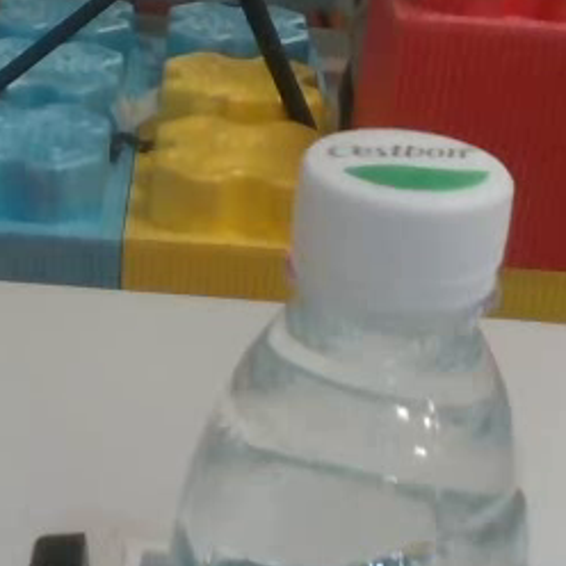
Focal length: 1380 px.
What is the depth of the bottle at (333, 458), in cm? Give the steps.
Actual size ≈ 5.0 cm
Opposite edges: (201, 442), (513, 481)
Size in pixels = √((513 − 201)² + (481 − 442)²) = 314 px
Depth = focal length × actual size / size in pixels = 1380 × 5.0 / 314 = 22.0 cm
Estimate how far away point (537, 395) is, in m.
0.523
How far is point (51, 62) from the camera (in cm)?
102.1
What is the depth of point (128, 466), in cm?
46.6
